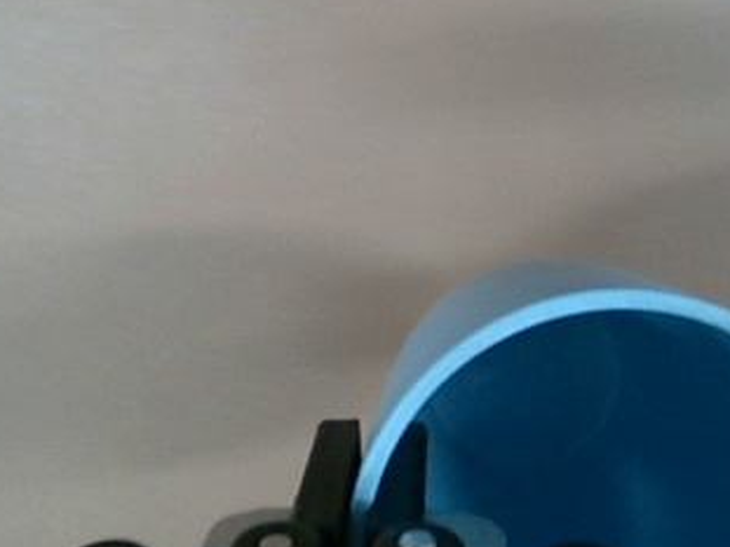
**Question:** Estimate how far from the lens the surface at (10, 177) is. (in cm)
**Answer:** 28.6 centimetres.

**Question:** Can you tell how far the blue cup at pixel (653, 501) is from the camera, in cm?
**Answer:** The camera is 20.3 centimetres from the blue cup at pixel (653, 501).

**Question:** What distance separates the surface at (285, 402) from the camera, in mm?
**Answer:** About 304 millimetres from the camera.

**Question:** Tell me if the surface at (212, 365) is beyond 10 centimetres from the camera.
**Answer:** Yes.

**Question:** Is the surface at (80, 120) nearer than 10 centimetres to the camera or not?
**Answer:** No.

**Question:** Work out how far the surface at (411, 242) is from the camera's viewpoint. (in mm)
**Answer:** Close to 291 millimetres.

